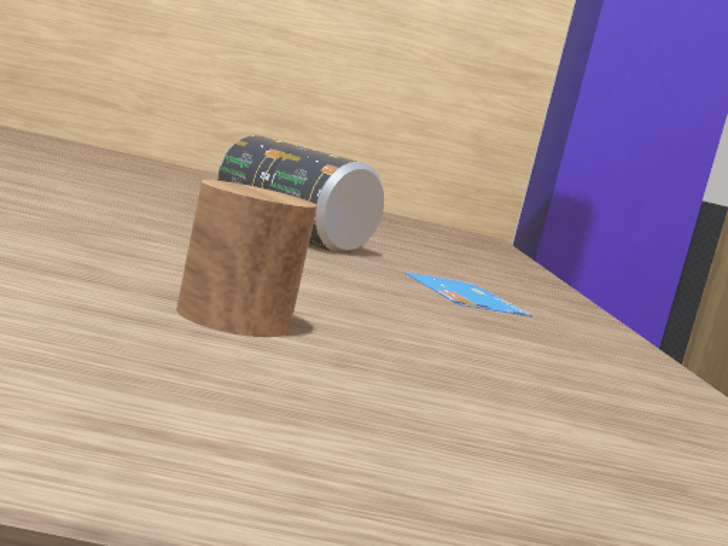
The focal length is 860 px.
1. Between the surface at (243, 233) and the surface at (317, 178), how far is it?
27 centimetres.
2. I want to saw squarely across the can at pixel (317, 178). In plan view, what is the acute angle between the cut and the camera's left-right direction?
48°.
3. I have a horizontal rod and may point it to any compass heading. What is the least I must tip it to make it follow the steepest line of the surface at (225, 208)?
90°.
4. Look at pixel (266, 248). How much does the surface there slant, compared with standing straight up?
0°.
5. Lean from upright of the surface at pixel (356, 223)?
0°.
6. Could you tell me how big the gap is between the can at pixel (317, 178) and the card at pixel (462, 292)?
4 centimetres.
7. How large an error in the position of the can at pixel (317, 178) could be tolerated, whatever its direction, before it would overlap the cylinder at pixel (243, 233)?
21 centimetres.
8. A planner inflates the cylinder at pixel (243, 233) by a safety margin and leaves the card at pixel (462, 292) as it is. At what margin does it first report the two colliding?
17 centimetres.
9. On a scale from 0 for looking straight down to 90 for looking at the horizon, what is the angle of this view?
81°.
